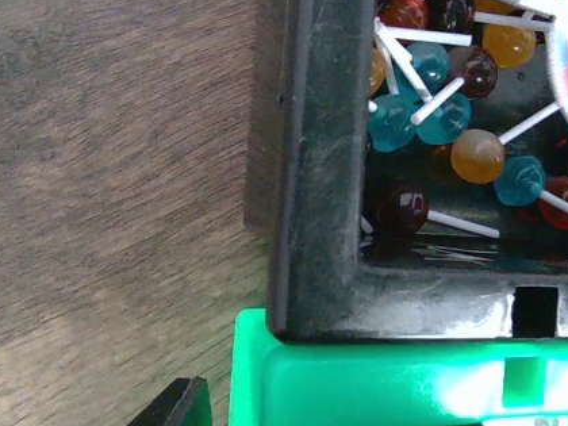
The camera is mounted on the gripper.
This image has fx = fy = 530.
In this picture, how far from the camera is the spot at pixel (x=334, y=415) (inches)? Digits only.
Answer:
2.7
Is it the case that the spot at pixel (x=53, y=16) is closer to the camera than the spot at pixel (x=487, y=292)?
Answer:
No.
how far away is the spot at pixel (x=283, y=242) from the camera in this shot
In inches, please. Digits only.
Answer:
2.8
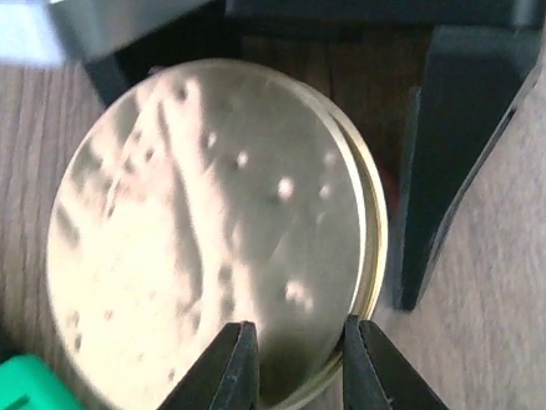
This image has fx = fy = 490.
In this picture, how far from the camera is the spot at pixel (x=456, y=216) (inches)? Digits only.
Answer:
5.9
Is it the case that the spot at pixel (x=57, y=335) is closer to the camera than the spot at pixel (x=440, y=408)?
Answer:
No.
how far away is the spot at pixel (x=30, y=249) from the camera in this shot
In inches, please. Digits only.
Answer:
8.6
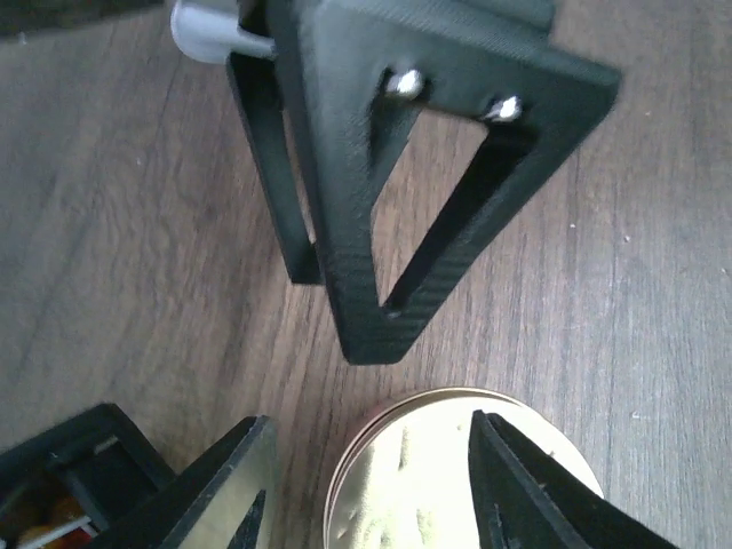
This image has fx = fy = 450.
In this picture, how far from the camera is the spot at pixel (x=127, y=216) (inches)? Digits only.
Answer:
8.5
Is it the case that the spot at pixel (x=260, y=97) is closer to the camera than the spot at pixel (x=270, y=265)?
Answer:
Yes.
how far away is the spot at pixel (x=378, y=246) from the camera in this shot
In inches, please. Digits only.
Answer:
8.5
